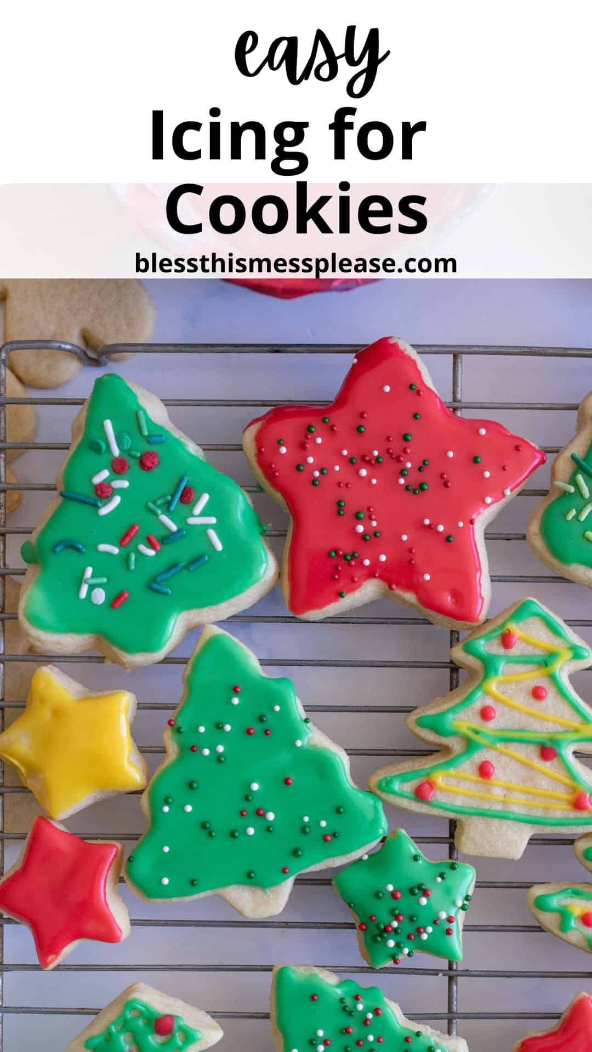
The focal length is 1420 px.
Query: How far off is the small green star cookie at 405,902 from the red iced star cookie at 387,492 (cm)? Leave out the unit.
Result: 11.7
Query: narrower than 4.9 centimeters, the red iced star cookie at 387,492? True or false?
Result: false
Query: Find the true width of the small green star cookie at 405,902. I need it in cm. Leave out the unit.
Result: 3.9
